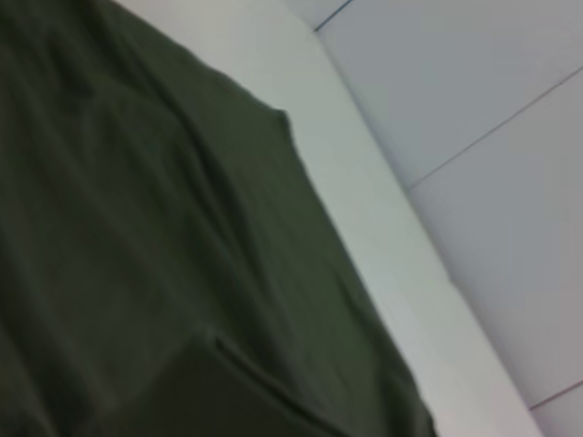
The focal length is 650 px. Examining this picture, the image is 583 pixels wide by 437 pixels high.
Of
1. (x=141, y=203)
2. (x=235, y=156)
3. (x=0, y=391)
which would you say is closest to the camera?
(x=0, y=391)

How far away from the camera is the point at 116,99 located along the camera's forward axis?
421mm

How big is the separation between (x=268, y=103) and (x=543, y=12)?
54.9 centimetres

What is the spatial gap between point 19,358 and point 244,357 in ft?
0.48

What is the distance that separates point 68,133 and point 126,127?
0.157 ft

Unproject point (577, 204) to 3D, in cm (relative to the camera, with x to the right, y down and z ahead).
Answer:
(40.6, -2.0, 94.8)

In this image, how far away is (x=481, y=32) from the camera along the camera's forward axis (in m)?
1.09

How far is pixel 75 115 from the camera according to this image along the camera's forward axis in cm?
37.8

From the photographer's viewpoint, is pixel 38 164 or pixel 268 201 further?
pixel 268 201

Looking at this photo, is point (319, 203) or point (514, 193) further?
point (514, 193)

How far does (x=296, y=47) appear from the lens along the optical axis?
1.04m

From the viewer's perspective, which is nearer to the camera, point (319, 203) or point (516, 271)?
point (319, 203)

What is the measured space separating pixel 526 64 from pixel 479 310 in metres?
0.39

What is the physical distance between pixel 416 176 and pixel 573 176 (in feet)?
0.78

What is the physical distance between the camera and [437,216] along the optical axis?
3.453ft

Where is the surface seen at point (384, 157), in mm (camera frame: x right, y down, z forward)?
(161, -106, 1127)

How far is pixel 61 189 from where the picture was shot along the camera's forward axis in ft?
1.09

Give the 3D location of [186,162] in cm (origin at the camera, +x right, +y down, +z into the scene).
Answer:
(-7.5, -4.0, 46.3)

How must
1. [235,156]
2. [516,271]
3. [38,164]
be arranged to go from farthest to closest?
[516,271] → [235,156] → [38,164]

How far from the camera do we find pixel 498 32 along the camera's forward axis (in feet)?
3.51

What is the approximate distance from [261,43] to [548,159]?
0.46 metres

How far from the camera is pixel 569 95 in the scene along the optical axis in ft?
3.25

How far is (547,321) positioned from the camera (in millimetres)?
931
